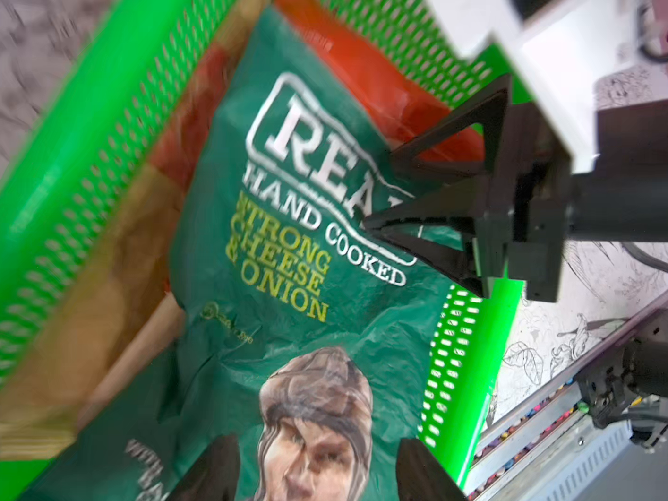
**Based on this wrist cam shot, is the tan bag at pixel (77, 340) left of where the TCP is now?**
Yes.

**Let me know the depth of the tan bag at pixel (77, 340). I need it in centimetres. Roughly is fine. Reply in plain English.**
Roughly 16 cm from the viewpoint.

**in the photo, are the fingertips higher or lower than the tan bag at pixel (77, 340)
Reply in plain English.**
In the photo, the fingertips appear lower than the tan bag at pixel (77, 340).

